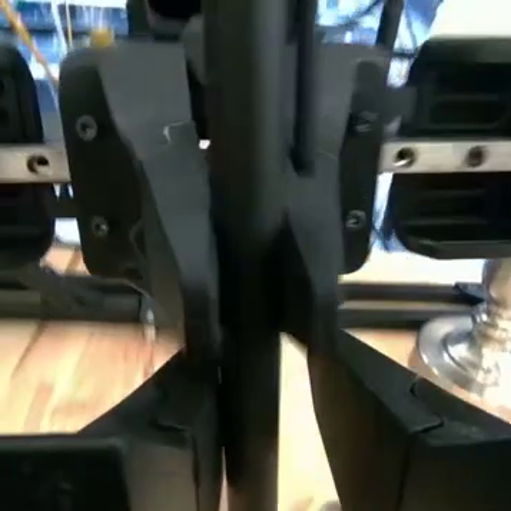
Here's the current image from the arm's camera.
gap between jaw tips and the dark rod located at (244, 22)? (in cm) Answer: 6.7 centimeters
